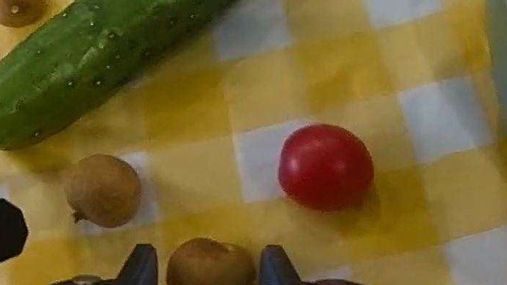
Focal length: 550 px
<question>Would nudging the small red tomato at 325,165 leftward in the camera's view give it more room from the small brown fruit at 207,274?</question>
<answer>no</answer>
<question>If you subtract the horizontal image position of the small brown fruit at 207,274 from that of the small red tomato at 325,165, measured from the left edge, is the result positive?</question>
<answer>yes</answer>
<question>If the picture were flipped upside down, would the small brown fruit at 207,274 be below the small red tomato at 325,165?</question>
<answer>no</answer>
